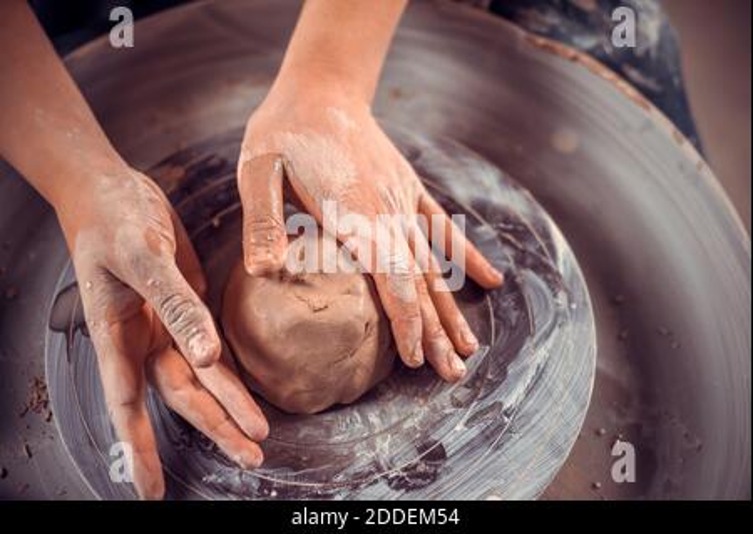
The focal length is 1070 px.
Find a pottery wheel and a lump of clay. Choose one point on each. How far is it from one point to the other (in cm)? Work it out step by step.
Pottery wheel: pixel (404, 407), depth ~ 63.2 cm
Lump of clay: pixel (307, 335), depth ~ 61.4 cm
Difference in the image plane ~ 7.1 cm
Depth difference = 63.2 - 61.4 = 1.8 cm
Distance = sqrt(difference in the image plane**2 + depth difference**2) = sqrt(7.1**2 + 1.8**2) = 7.3 cm
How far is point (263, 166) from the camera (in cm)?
63.8
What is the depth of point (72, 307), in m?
0.64
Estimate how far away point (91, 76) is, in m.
0.70
